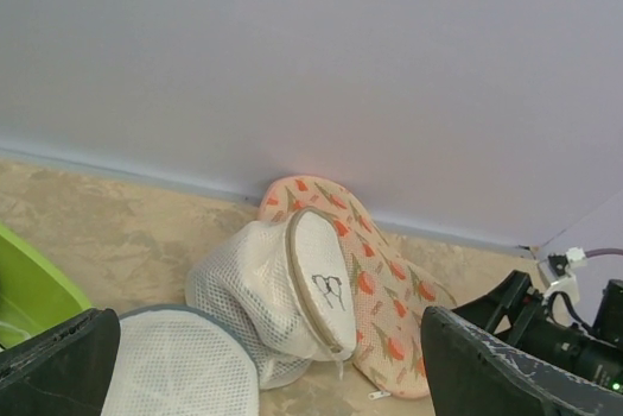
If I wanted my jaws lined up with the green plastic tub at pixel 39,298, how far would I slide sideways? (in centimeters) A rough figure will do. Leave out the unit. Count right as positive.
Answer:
-20
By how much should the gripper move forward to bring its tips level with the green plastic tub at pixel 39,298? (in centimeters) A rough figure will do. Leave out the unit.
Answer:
16
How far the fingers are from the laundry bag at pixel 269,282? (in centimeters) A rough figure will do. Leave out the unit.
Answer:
32
